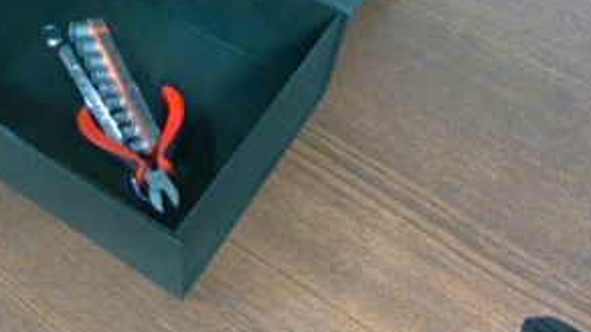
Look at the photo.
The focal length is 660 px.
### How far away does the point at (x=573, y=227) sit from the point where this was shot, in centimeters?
It's about 44.3cm away.

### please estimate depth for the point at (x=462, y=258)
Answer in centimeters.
About 41.9cm from the camera.

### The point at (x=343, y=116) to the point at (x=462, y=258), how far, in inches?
Close to 4.6in.

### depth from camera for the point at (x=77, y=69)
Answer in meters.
The camera is 0.429m from the point at (x=77, y=69).

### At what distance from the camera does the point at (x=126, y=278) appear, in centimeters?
I'd estimate 37.7cm.

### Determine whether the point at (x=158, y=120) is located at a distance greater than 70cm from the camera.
Nope.

